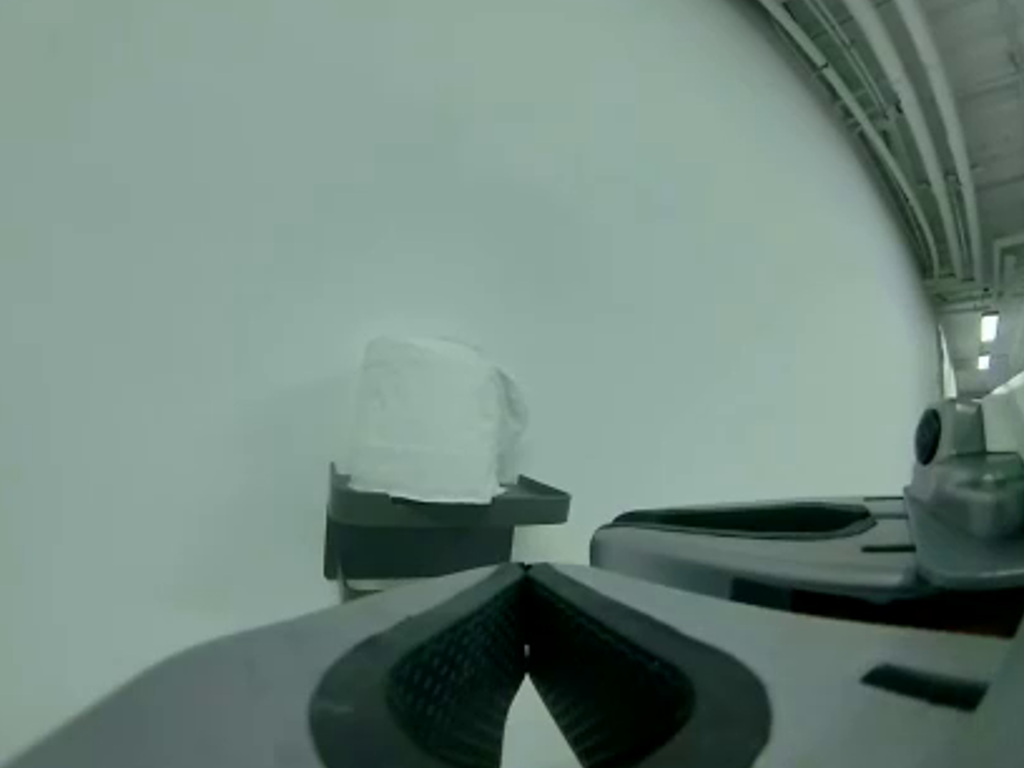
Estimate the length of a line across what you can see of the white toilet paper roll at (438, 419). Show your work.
Actual span ≈ 9.6 cm
Edge pixels: (427, 501), (450, 342)
Apparent span = √((450 − 427)² + (501 − 342)²) = 161 px
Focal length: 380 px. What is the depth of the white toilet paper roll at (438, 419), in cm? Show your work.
Distance from the camera = focal length × actual span ÷ apparent span = 380 × 9.6 ÷ 161 = 22.7 cm
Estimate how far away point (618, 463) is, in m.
0.414
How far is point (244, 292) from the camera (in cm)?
25.1
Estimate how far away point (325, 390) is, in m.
0.279
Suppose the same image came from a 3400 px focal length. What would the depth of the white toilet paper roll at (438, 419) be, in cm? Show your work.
Distance from the camera = focal length × actual span ÷ apparent span = 3400 × 9.6 ÷ 161 = 202.7 cm
